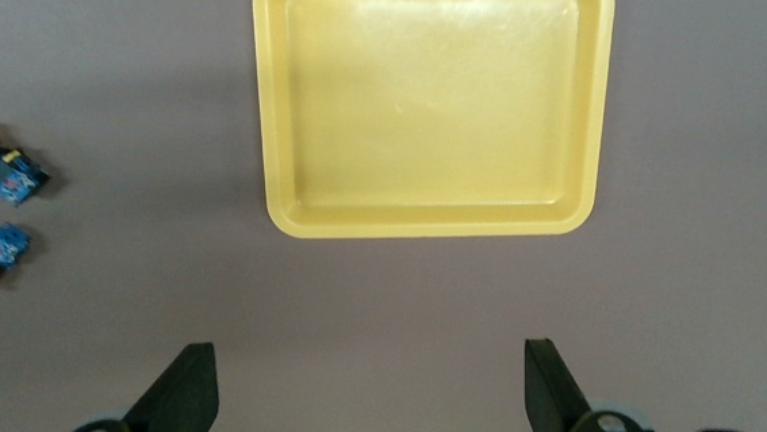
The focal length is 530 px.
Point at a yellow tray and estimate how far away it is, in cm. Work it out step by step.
Position in the image: (432, 95)
Opposite edges: (260, 100), (603, 100)
Span in pixels = 603 - 260 = 343 px
Actual span ≈ 32.9 cm
Depth = focal length · actual span / span in pixels = 530 · 32.9 / 343 = 50.8 cm
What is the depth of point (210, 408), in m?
0.144
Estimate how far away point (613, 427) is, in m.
0.102
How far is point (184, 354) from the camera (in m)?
0.137
